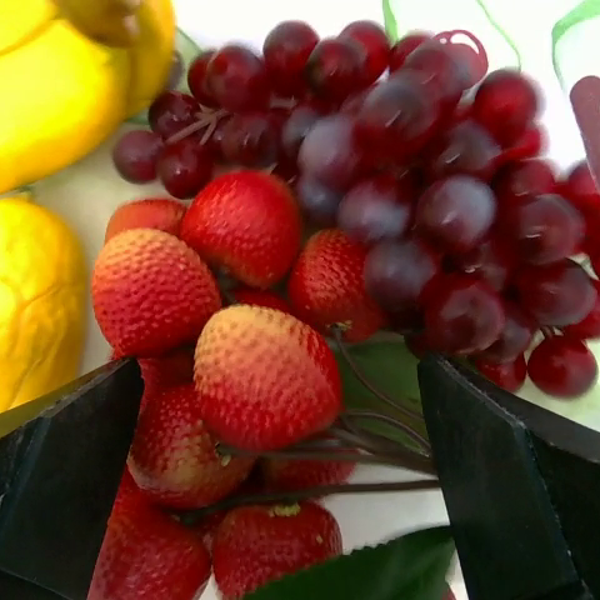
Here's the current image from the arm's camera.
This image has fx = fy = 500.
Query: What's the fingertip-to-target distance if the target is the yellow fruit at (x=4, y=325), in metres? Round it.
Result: 0.09
